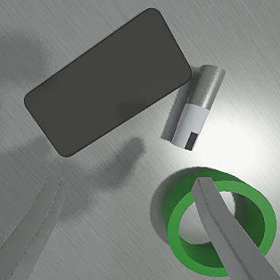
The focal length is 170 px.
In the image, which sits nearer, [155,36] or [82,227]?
[155,36]

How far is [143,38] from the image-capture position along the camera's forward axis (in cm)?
14.2

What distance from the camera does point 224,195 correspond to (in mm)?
177

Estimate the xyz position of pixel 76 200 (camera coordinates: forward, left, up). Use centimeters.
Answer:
(17.1, 6.7, -6.2)

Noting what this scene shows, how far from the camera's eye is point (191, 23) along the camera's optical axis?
150 mm

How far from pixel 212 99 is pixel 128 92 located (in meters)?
0.07

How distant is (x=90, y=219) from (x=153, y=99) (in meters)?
0.14

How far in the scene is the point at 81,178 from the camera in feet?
0.55

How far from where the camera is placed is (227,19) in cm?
15.1

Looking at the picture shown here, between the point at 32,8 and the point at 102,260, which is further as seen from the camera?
the point at 102,260

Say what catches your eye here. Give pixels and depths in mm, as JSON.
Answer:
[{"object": "battery", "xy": [197, 107], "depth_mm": 141}, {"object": "phone", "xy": [109, 84], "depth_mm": 146}]

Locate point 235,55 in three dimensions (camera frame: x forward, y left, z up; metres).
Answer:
(0.156, -0.083, 0.074)

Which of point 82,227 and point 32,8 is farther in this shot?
point 82,227

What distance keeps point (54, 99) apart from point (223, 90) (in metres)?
0.15

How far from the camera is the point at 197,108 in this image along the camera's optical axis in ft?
0.46

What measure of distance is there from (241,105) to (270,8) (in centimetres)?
8.2

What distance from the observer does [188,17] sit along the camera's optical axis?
14.9 centimetres

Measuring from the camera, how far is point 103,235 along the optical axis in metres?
0.18
